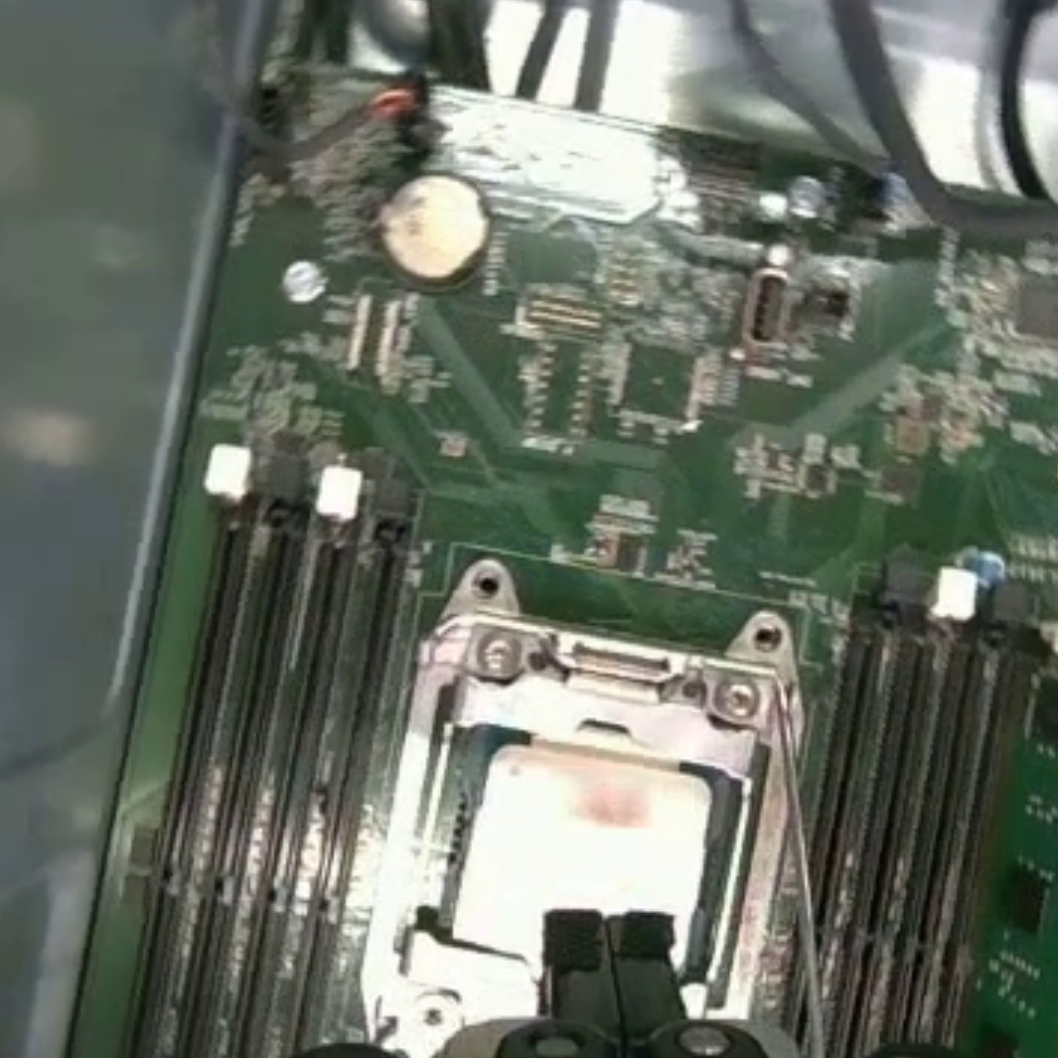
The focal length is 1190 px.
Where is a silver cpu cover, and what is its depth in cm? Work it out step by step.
Pixel: (585, 770)
Opposite edges: (394, 801), (782, 868)
Apparent size = √((782 - 394)² + (868 - 801)²) = 394 px
True size ≈ 7.6 cm
Depth = focal length · true size / apparent size = 1190 · 7.6 / 394 = 23.0 cm
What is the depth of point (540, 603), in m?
0.232
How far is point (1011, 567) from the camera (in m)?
0.235
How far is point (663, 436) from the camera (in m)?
0.234
